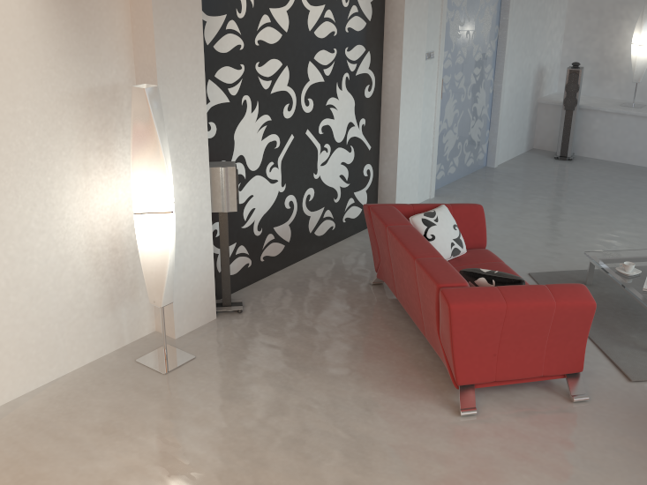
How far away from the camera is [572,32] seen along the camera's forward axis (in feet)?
33.4

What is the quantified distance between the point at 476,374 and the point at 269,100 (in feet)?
8.53

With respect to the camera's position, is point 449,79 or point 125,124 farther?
point 449,79

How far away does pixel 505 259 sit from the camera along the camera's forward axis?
6738 millimetres

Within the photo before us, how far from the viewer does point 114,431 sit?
14.3 feet

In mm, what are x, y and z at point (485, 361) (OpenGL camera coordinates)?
(939, -695, -4556)

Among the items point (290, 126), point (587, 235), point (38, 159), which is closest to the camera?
point (38, 159)

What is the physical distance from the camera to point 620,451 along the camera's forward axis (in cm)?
424

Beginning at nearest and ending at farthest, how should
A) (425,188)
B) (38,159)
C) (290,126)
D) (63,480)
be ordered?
1. (63,480)
2. (38,159)
3. (290,126)
4. (425,188)

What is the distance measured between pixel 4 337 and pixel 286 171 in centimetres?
259

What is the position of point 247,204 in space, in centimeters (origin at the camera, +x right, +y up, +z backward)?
(-58, 29, -595)

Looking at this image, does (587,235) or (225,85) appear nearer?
(225,85)

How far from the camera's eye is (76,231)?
4.73 meters

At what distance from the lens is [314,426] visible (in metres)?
4.42

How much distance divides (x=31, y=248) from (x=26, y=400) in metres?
0.92

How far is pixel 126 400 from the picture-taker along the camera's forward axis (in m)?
4.64

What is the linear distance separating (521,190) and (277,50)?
3829 millimetres

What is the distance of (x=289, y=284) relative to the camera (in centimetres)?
622

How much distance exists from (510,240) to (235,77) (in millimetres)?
3073

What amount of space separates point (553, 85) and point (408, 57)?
4.15 m

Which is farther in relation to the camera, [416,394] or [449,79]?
[449,79]

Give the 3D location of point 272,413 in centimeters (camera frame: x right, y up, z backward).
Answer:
(-30, -99, -453)

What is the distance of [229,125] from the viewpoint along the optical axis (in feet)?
18.3
